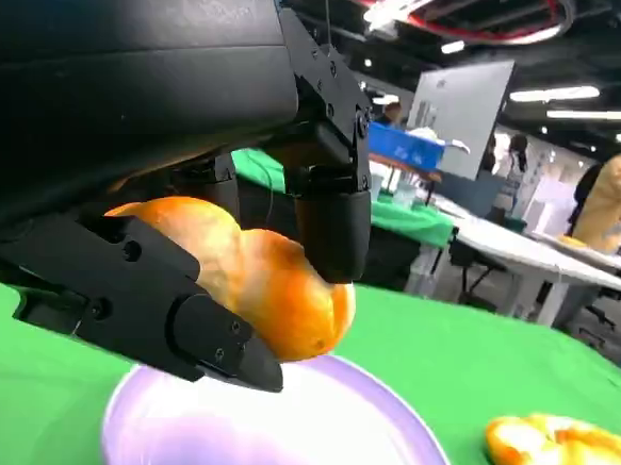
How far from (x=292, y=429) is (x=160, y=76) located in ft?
0.850

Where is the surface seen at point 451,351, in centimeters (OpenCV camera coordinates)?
(16.1, 13.7, 48.0)

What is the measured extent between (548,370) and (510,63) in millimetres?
1013

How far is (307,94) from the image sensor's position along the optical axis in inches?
4.40

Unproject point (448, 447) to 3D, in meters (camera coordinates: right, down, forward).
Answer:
(0.102, 0.159, 0.305)

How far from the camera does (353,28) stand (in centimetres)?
596.6

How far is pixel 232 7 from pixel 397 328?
47.1cm

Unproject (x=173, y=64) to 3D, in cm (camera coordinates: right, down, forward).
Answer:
(-2.1, -2.6, 6.5)

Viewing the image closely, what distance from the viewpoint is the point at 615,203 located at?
2309mm

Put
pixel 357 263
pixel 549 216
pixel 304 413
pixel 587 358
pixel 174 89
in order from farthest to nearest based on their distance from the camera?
pixel 549 216 → pixel 587 358 → pixel 304 413 → pixel 357 263 → pixel 174 89

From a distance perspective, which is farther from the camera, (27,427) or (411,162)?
(411,162)

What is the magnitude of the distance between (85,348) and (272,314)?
9.10 inches

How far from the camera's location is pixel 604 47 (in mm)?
4634

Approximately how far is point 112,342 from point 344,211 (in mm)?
78

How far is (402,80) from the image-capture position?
6238mm

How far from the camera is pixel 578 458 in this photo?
262 millimetres

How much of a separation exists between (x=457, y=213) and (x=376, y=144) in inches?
22.50

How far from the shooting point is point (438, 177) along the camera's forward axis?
1.081 metres

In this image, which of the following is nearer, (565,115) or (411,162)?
(411,162)

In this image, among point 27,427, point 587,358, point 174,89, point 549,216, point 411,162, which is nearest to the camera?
point 174,89

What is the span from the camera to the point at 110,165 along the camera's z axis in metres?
0.061

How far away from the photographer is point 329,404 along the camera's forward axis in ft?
0.998

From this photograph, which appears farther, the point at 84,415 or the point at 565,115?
the point at 565,115
